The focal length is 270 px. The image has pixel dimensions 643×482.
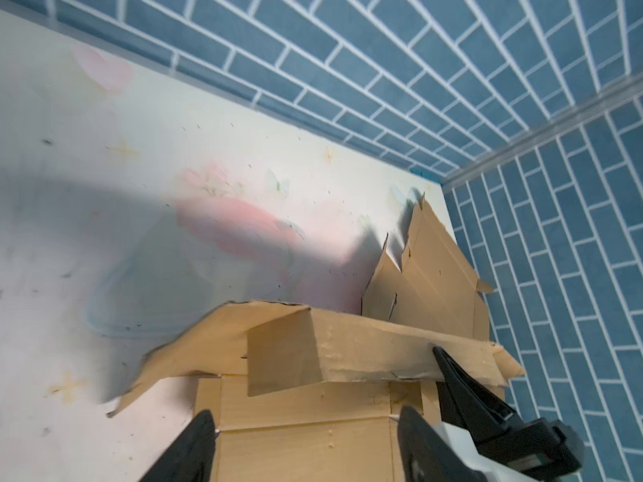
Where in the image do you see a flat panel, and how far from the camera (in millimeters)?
(305, 446), 306 millimeters

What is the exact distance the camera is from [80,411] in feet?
0.646

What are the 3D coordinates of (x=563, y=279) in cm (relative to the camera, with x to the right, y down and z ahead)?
(56.7, 8.8, 67.2)

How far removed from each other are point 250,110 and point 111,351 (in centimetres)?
35.6

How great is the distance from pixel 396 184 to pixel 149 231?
535mm

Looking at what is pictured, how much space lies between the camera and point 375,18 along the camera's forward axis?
38.7 centimetres

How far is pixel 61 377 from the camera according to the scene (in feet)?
0.645

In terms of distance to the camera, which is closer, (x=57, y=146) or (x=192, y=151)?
(x=57, y=146)

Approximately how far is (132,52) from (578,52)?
27.92 inches

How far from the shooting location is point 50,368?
0.639 ft

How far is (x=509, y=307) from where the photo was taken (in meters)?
0.745

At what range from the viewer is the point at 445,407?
0.750ft

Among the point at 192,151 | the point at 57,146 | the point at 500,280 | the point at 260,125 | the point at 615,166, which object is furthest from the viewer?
the point at 500,280

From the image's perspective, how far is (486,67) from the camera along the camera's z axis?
19.98 inches

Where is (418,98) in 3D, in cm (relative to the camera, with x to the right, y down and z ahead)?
(17.9, -24.6, 53.9)

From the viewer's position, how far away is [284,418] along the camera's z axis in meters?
0.301

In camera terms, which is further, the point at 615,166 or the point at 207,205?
the point at 615,166

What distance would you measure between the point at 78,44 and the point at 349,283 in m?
0.437
